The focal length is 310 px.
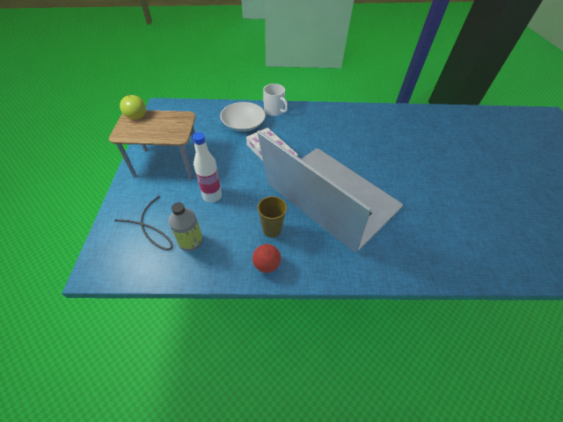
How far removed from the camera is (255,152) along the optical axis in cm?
107.6

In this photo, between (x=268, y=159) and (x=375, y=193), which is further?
(x=375, y=193)

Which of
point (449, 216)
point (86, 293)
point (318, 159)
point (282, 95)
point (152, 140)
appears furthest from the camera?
point (282, 95)

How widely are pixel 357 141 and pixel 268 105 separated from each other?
36.9 centimetres

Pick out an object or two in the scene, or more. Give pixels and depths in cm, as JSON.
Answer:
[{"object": "cup", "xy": [272, 210], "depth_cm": 85.8}, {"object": "bowl", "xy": [242, 116], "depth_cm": 120.4}, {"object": "mug", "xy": [274, 101], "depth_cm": 117.0}]

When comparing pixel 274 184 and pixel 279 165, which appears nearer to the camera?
pixel 279 165

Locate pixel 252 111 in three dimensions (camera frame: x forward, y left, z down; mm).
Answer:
(1201, 112, -393)

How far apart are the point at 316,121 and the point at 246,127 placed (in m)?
0.274

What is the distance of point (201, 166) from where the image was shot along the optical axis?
825 mm

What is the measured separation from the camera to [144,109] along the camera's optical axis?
0.911m

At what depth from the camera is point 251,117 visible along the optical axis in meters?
1.201

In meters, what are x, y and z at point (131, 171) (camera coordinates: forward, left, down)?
(0.970, 0.477, -0.124)

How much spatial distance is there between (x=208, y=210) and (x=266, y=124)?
1.493ft

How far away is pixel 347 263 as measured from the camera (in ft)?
2.707

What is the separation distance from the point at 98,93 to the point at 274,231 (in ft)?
7.785

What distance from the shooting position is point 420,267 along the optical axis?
32.42 inches

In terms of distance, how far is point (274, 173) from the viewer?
0.899 m

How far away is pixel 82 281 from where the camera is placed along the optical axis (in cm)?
77.1
